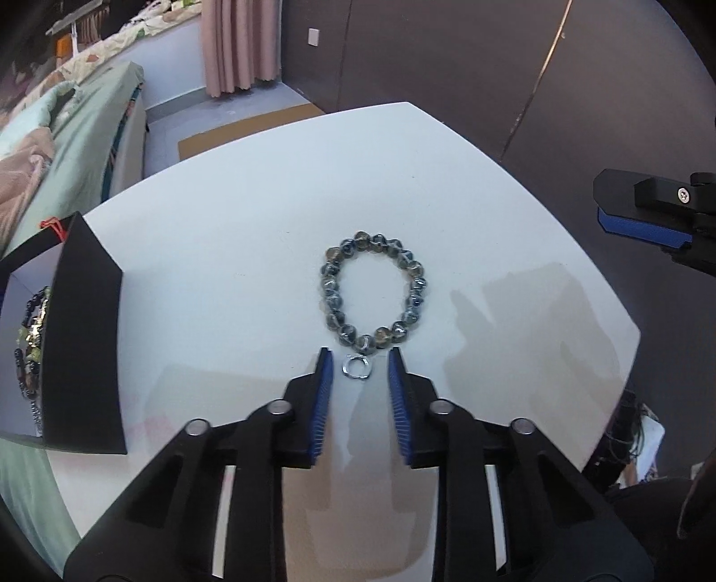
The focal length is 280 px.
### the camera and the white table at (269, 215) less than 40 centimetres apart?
yes

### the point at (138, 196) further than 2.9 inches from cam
yes

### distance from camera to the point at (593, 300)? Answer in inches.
6.5 inches

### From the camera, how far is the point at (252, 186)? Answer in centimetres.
18.1 centimetres

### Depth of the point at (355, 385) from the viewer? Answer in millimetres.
124 millimetres

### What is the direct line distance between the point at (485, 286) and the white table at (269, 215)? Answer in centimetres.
14.5 centimetres

